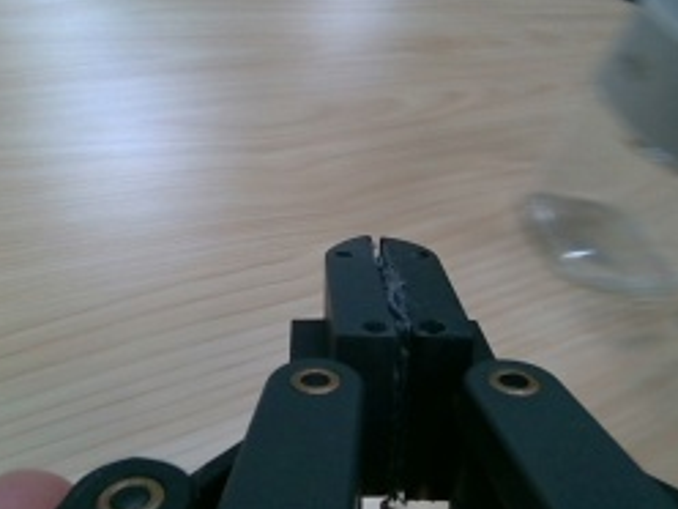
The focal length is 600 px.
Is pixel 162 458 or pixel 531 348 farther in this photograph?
pixel 531 348

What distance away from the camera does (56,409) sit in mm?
164

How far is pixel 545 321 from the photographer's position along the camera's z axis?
0.242 meters

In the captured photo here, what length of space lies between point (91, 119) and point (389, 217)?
139 millimetres

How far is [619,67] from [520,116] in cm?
13.3

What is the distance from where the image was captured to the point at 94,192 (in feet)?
0.753

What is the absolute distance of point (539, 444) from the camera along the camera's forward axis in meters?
0.063

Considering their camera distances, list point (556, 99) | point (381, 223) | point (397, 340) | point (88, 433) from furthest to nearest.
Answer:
point (556, 99) → point (381, 223) → point (88, 433) → point (397, 340)

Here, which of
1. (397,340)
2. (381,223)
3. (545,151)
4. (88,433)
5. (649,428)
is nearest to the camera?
(397,340)

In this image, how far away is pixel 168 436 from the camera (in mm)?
167

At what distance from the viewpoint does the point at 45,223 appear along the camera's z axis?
0.213m

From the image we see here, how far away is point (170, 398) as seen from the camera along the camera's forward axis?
0.578 feet

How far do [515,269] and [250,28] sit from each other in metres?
0.217

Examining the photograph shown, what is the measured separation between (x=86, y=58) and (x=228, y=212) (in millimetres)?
126

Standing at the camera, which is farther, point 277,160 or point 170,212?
point 277,160

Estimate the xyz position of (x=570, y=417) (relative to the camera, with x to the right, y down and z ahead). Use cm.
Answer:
(2.6, 1.8, 6.7)

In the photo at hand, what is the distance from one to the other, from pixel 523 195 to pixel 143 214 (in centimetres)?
18.6

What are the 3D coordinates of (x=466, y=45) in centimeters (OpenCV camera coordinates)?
(8.9, -14.8, 42.9)

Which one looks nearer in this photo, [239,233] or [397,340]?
[397,340]

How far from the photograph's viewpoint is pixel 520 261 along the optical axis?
266mm

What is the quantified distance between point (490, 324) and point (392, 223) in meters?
0.062

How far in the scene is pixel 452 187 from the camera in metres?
0.295

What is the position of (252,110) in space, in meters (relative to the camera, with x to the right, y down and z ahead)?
(-0.043, -0.072, 0.299)
